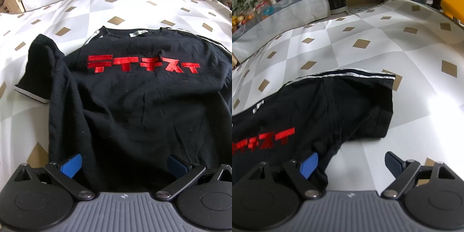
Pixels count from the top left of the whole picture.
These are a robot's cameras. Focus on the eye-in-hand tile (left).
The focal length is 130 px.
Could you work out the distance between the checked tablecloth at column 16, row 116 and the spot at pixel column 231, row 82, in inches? 17.4 in
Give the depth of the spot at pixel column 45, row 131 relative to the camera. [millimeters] 186 mm
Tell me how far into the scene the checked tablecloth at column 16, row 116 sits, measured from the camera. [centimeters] 20.7 cm
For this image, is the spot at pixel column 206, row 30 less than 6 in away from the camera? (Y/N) N
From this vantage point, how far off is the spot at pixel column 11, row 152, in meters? 0.186 m
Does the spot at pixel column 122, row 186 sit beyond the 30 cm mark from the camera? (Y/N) N
